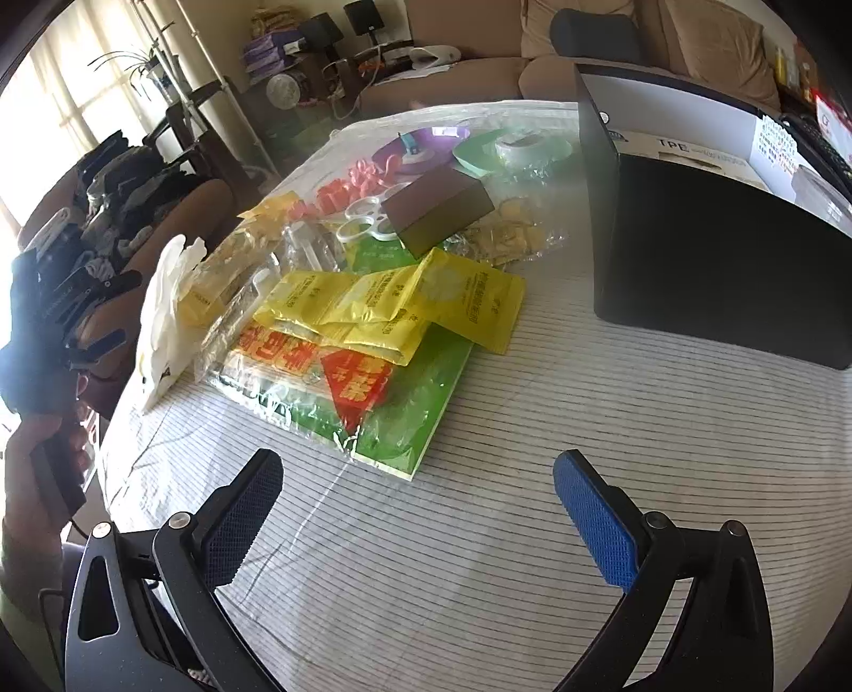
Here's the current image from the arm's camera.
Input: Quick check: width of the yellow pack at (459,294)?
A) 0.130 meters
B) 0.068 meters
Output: B
